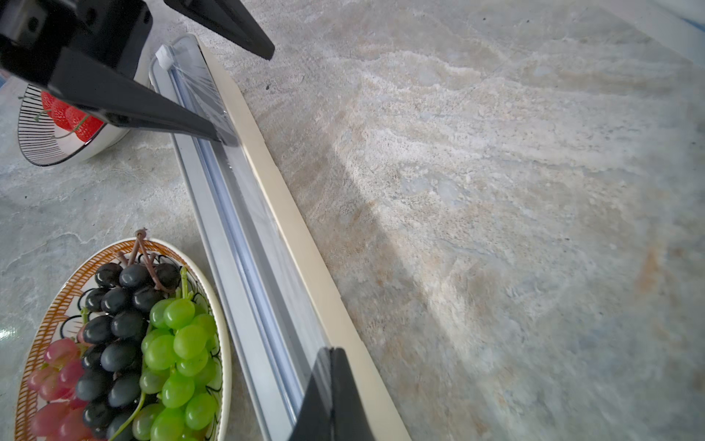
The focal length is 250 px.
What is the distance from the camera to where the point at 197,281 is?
189mm

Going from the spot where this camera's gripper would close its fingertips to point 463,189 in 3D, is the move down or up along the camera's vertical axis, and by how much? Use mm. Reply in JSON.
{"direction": "up", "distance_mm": 71}

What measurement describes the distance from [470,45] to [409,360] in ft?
0.733

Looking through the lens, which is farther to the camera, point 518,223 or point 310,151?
point 310,151

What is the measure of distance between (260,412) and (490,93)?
231 mm

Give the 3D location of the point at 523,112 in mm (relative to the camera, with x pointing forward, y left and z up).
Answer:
(172, -130, 70)

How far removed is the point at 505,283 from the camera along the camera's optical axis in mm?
154

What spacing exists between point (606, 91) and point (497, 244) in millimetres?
117

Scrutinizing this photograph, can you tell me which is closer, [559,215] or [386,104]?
[559,215]

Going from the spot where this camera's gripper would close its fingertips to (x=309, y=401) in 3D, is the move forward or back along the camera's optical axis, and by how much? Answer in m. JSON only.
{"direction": "back", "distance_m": 0.028}

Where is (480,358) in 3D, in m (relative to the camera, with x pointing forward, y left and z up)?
(0.150, -0.087, -0.078)

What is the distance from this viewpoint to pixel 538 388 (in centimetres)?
13.9

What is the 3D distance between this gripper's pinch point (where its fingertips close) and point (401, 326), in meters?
0.084

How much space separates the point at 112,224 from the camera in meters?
0.270

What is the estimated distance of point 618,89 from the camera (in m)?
0.158

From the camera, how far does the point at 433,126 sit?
18.9cm

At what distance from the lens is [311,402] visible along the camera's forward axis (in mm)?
67

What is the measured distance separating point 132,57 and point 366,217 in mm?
182

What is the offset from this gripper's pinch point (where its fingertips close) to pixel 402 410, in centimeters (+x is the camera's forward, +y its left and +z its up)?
(6.0, -4.0, -6.1)

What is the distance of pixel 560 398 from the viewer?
13.5 centimetres

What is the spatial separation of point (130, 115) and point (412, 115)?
18.0cm

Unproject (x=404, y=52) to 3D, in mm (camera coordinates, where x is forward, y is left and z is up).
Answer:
(210, -57, 134)

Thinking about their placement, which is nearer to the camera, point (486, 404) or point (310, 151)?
point (486, 404)

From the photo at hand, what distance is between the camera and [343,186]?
20.0 centimetres

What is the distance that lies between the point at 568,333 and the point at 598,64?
165 millimetres
